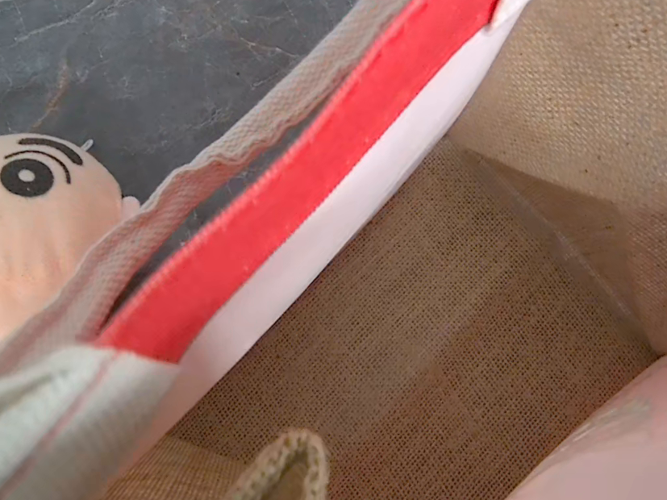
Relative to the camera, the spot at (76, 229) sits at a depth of 25.3 centimetres.
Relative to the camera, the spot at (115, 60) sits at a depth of 35.4 centimetres.
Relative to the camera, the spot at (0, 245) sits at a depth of 23.4 centimetres.
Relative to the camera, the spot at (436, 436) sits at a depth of 29.6 centimetres.
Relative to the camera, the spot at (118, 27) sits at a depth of 36.0 centimetres.
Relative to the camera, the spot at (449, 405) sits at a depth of 30.0 centimetres.
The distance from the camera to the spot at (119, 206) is 27.7 centimetres.
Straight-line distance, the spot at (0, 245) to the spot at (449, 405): 23.8 centimetres.
